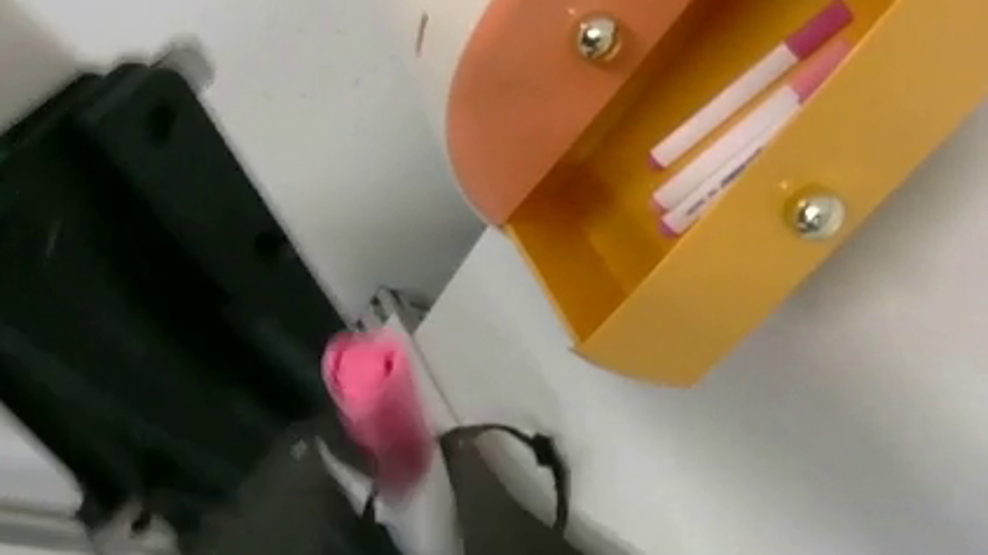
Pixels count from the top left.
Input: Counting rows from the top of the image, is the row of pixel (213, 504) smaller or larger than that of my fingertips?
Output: larger
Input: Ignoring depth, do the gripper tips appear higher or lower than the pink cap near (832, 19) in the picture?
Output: lower
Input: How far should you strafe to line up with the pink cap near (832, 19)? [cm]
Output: right: 20
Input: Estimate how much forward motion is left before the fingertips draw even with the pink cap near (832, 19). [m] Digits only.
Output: 0.30
